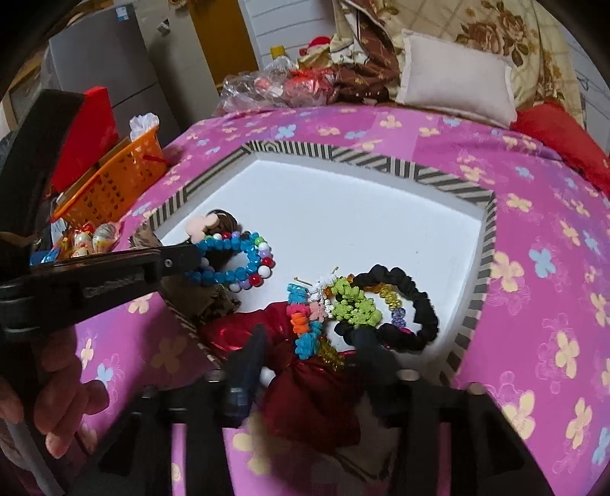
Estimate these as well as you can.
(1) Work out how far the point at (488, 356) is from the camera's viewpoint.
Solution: roughly 11.5 centimetres
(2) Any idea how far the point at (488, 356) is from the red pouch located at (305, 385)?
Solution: roughly 12.2 centimetres
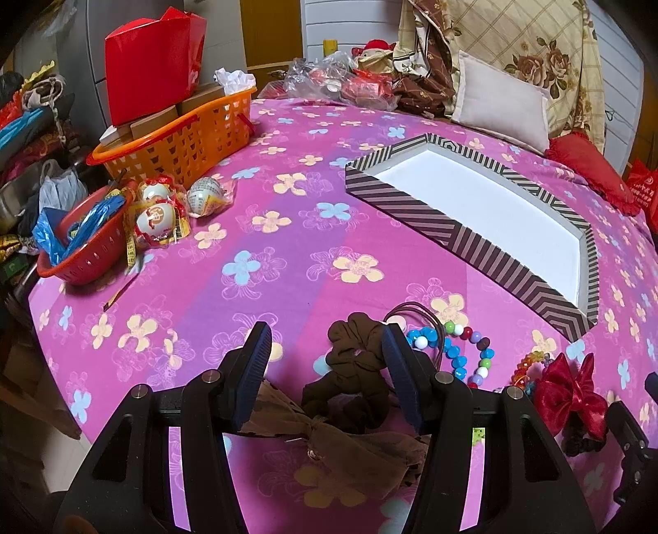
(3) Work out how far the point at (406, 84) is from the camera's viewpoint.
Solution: roughly 68.6 centimetres
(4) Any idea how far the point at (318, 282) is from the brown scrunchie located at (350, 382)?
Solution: roughly 9.9 centimetres
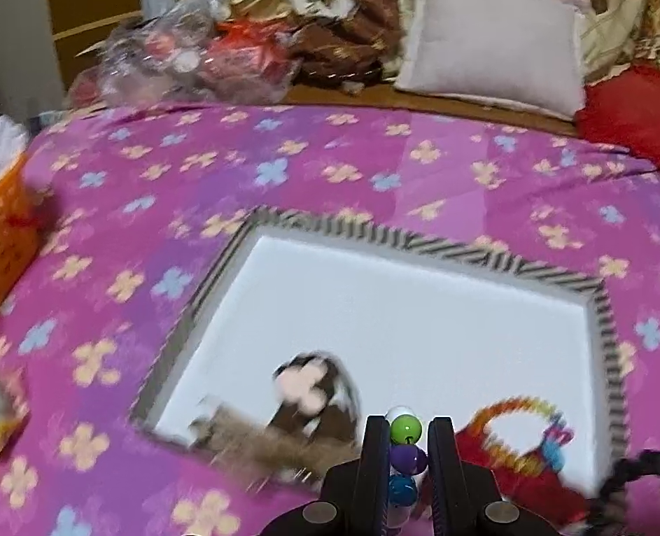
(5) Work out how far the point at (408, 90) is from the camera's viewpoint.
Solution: roughly 82.0 centimetres
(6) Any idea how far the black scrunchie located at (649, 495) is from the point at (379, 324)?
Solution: roughly 25.9 centimetres
